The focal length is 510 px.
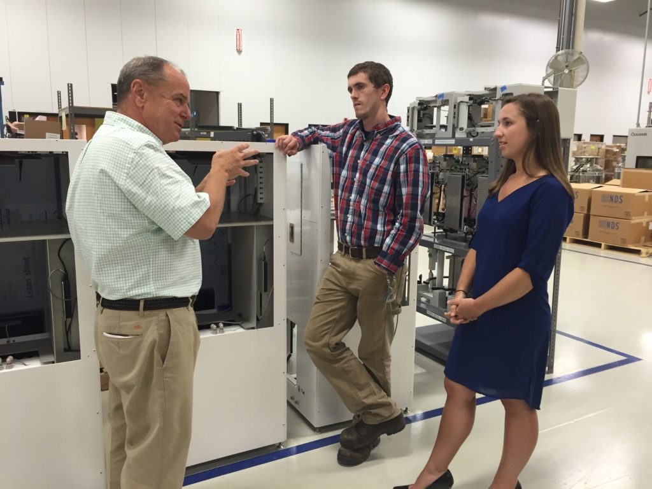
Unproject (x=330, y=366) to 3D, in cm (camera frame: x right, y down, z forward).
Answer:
(2, 60, 250)

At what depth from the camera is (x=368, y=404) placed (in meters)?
2.48

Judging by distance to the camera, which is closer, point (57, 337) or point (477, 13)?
point (57, 337)

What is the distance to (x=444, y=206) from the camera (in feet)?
12.9

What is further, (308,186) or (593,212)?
(593,212)

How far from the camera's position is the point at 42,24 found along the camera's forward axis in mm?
7586

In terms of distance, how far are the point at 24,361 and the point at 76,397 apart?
272 mm

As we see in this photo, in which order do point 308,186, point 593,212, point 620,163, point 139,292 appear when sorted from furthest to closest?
point 620,163 > point 593,212 > point 308,186 > point 139,292

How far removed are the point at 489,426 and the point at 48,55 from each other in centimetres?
801

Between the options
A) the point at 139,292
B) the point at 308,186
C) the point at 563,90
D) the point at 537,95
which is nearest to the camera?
the point at 139,292

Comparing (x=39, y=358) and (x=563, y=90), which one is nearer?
(x=39, y=358)

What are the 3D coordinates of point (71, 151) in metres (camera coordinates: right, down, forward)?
(-0.99, -0.36, 1.98)

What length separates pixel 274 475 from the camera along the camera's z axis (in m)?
2.40

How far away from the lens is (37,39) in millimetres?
7586

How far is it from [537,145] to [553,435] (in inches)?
70.5

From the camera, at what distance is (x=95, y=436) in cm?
218

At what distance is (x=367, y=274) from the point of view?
93.3 inches

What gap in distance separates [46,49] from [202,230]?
308 inches

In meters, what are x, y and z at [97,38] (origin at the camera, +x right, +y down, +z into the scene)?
(-3.58, -3.22, 7.98)

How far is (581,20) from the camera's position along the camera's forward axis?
22.2 feet

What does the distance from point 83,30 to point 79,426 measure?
7.53 meters

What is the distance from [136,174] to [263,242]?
3.80 feet

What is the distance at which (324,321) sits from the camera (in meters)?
2.50
